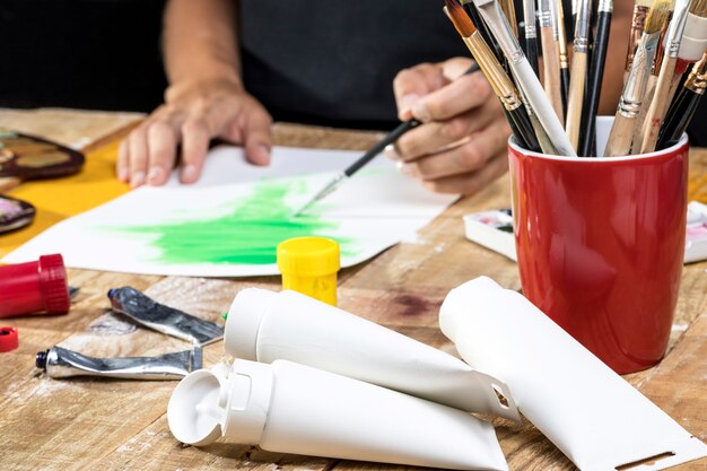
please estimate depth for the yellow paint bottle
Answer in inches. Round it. 31 inches.
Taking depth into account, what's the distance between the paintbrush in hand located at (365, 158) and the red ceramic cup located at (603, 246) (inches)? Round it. 13 inches.
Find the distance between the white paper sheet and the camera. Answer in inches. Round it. 39 inches.
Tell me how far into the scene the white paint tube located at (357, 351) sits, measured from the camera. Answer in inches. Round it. 28 inches.
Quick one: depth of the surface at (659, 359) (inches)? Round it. 30 inches.
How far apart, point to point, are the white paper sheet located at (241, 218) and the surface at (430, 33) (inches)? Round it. 14 inches.
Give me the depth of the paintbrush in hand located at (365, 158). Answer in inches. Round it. 41 inches.
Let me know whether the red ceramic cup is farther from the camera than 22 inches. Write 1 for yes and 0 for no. 1
